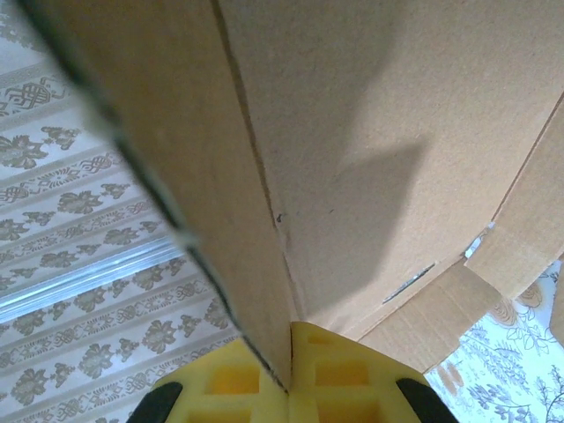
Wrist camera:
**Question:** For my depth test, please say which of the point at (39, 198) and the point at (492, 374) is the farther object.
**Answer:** The point at (39, 198)

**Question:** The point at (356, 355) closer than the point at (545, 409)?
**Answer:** Yes

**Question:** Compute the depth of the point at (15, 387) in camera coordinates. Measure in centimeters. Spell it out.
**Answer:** Sixty-nine centimetres

